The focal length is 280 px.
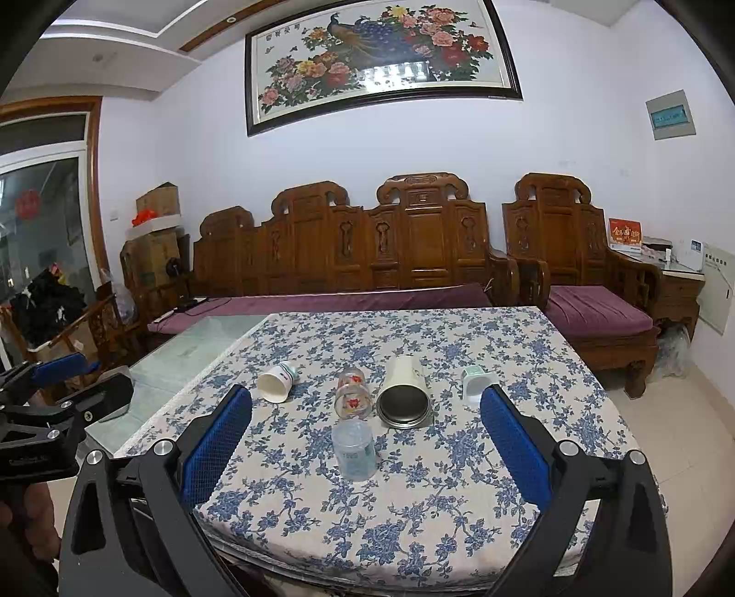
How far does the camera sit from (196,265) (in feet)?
6.397

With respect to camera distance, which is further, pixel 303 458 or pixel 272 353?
pixel 272 353

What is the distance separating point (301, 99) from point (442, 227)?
4.117 feet

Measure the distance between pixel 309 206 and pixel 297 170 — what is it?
0.897 feet

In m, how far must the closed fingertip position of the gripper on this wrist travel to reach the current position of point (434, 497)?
0.296

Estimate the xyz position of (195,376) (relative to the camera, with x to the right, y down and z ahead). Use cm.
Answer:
(-47.6, 18.6, 67.4)

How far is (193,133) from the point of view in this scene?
1.682 meters

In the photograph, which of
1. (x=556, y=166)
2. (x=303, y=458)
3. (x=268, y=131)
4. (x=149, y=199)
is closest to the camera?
(x=303, y=458)

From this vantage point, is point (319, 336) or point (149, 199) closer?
point (319, 336)

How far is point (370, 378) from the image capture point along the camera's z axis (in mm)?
610

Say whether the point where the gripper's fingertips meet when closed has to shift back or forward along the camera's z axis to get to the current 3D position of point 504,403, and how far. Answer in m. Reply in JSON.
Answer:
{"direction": "back", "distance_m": 0.035}

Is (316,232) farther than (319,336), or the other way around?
(316,232)

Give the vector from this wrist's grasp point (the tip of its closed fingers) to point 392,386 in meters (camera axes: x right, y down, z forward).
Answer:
(0.040, 0.083, 0.301)

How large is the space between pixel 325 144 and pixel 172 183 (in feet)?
4.867

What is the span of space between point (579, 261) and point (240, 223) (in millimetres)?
2212

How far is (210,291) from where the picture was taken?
1931mm

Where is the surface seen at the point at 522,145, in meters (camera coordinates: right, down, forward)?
(0.912, -0.960, 1.267)

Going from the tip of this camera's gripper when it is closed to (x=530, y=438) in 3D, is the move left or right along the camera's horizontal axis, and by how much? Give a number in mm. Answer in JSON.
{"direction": "right", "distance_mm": 52}

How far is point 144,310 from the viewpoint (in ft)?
5.006

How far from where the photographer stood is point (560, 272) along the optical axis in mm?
1329

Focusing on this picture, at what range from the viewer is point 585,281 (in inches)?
50.22

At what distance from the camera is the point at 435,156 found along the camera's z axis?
4.679ft

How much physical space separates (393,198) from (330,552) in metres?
1.616

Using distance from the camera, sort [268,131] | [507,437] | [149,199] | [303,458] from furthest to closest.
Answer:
[149,199] > [268,131] > [303,458] > [507,437]

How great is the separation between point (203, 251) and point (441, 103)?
77.84 inches

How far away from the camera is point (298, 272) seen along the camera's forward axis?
1740 millimetres

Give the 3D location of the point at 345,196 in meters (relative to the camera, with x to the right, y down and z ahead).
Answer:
(-0.125, -0.682, 1.606)
